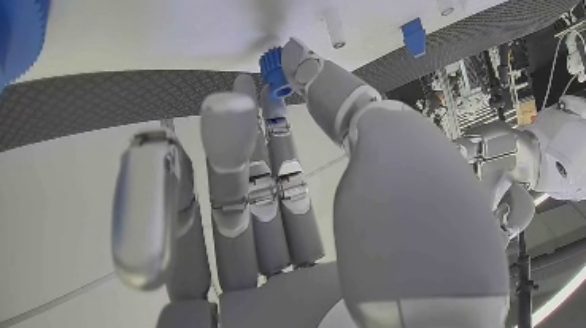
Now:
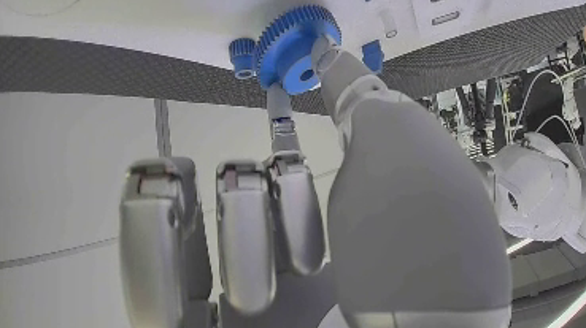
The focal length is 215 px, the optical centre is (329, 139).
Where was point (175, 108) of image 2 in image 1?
[181, 116]
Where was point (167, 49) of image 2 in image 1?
[178, 60]
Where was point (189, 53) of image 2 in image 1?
[206, 59]
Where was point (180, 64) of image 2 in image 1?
[193, 74]
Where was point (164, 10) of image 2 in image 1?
[173, 7]
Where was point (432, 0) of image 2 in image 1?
out of view
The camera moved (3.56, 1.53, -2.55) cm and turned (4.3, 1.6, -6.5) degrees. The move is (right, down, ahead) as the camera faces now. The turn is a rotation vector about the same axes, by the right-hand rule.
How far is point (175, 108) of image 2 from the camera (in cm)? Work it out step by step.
Same point in image 1: (181, 116)
Lens distortion: too large to triangulate
Estimated depth ≈ 73.8 cm
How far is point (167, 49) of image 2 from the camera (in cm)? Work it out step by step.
Same point in image 1: (178, 60)
Lens distortion: too large to triangulate
Estimated depth ≈ 13.2 cm
